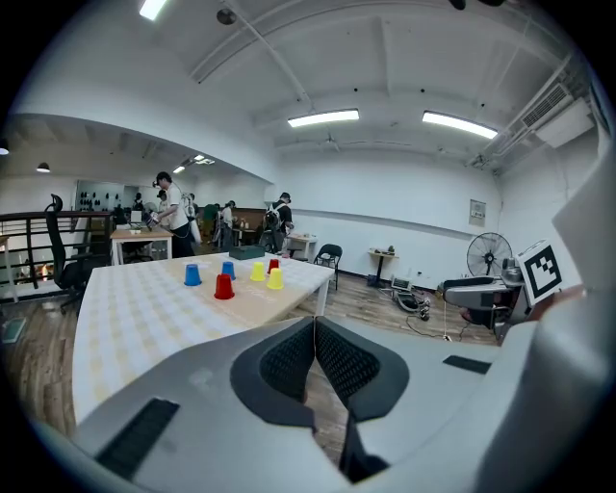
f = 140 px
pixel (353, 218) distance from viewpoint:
122 inches
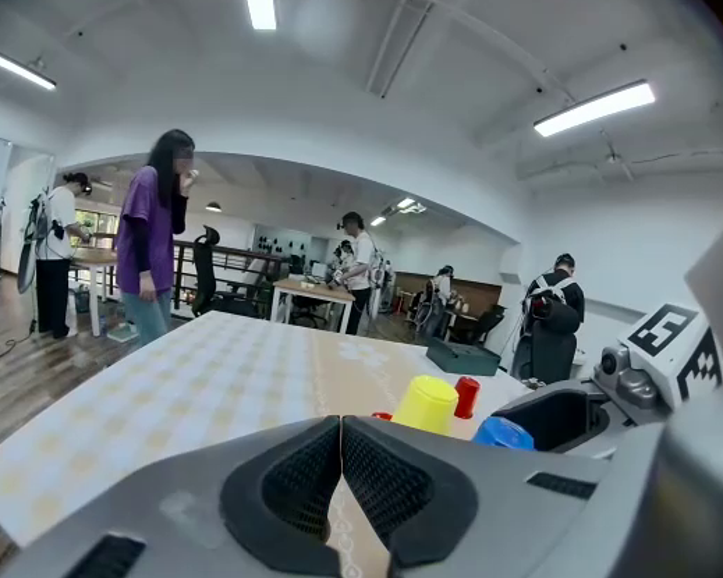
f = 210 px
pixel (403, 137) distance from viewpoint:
93 inches
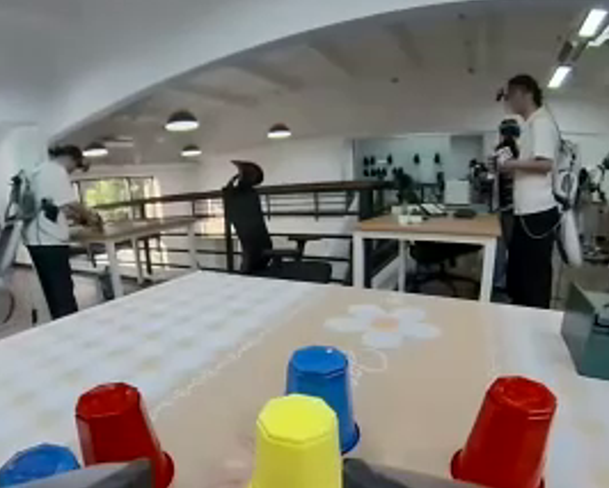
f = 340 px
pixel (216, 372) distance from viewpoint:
15 inches
